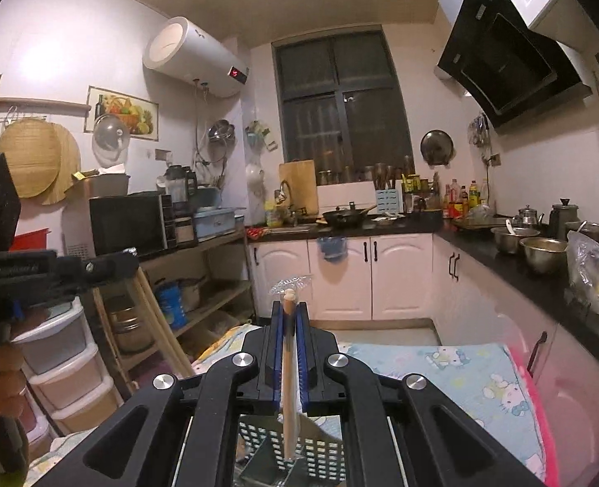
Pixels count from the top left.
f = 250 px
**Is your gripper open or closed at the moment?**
Closed, around something thin.

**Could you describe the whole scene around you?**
I'm in a kitchen with pale cabinets, dark countertops and a dark window at the back. A water heater hangs high on the left wall above a shelf with a microwave, and a black range hood is at the upper right. In front of me are a cloth with cartoon prints and a plastic basket with holes in its sides.

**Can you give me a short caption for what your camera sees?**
A robot gripper works over a table with a patterned cloth in a home kitchen.

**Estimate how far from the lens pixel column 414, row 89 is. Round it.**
The depth is 1.7 meters.

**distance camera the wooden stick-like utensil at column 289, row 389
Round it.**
Looks like 0.1 meters.

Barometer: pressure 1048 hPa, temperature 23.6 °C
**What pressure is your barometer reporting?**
My barometer is reporting 1048 hPa.

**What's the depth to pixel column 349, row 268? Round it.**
That's 1.6 meters.

